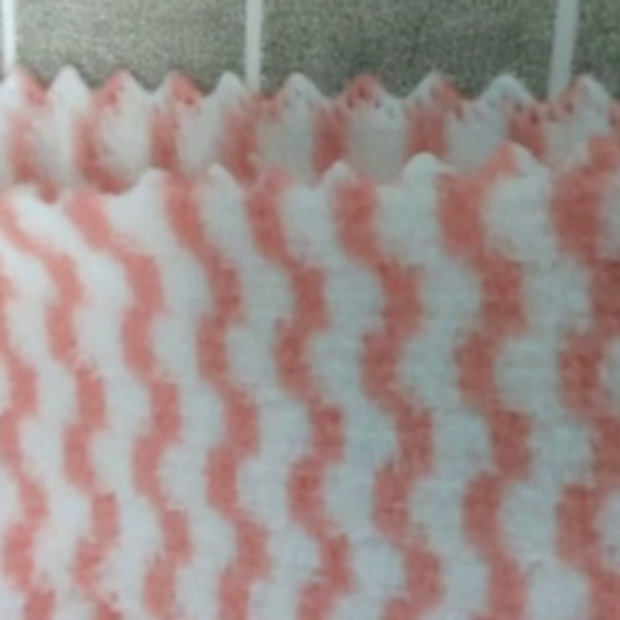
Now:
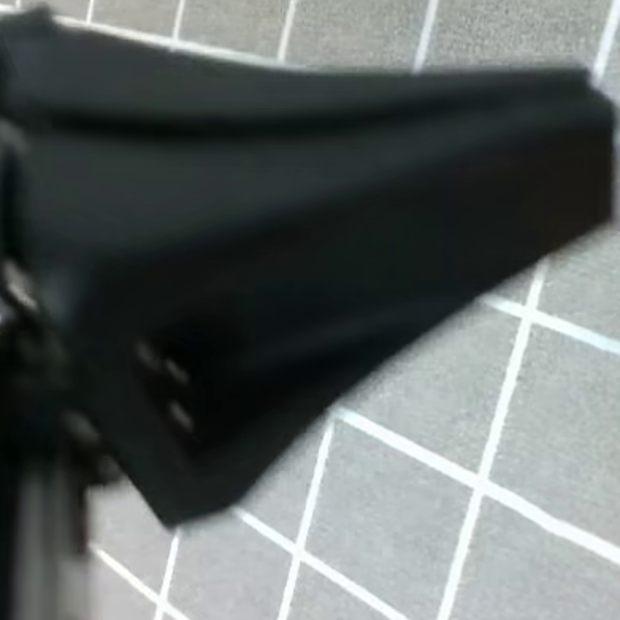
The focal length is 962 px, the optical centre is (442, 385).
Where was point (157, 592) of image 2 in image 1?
out of view
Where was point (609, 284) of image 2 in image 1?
out of view
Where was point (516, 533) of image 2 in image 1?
out of view
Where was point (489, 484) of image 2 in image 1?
out of view
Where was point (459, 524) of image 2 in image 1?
out of view
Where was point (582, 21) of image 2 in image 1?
out of view
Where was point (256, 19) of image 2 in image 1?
out of view
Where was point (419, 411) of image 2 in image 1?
out of view
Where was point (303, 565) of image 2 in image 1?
out of view
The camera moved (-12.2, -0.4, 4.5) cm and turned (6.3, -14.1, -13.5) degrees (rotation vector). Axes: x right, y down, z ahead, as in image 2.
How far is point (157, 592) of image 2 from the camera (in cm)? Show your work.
In image 1: out of view, so can't triangulate
Depth by eye ≈ 28.5 cm
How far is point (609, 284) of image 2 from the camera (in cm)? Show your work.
In image 1: out of view, so can't triangulate
Depth by eye ≈ 19.1 cm
